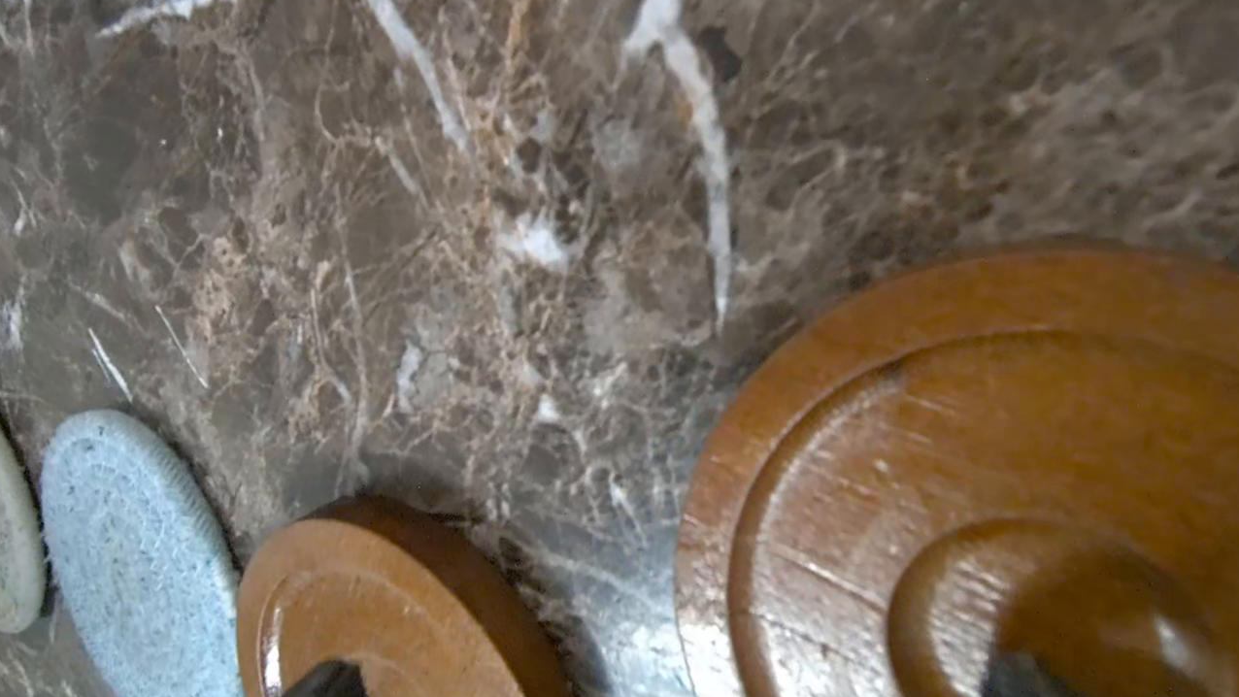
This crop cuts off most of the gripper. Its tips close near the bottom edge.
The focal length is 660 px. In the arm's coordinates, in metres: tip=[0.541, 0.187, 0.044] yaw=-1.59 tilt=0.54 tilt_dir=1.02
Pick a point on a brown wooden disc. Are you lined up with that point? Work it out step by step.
Brown wooden disc: pixel (1095, 457)
Going straight down, the gripper lands at: (714, 627)
Gap right in the image ≈ 0.049 m
Gap up in the image ≈ 0.036 m
Image right, in the arm's axes = (cos(yaw), sin(yaw)) = (cos(-1.59), sin(-1.59)) = (-0.019, -1.000)
Image up, in the arm's axes = (-sin(yaw), cos(yaw)) = (1.000, -0.019)
Move = gap right × image right + gap up × image up = 0.049 × (-0.019, -1.000) + 0.036 × (1.000, -0.019) = (0.035, -0.050) m
Goal = tip + move = (0.541, 0.187) + (0.035, -0.050) = (0.576, 0.137) m
Distance to move = √(0.035² + (-0.050)²) = 0.061 m
Lined up (within 0.02 m)? 0.061 ≥ 0.02, so no
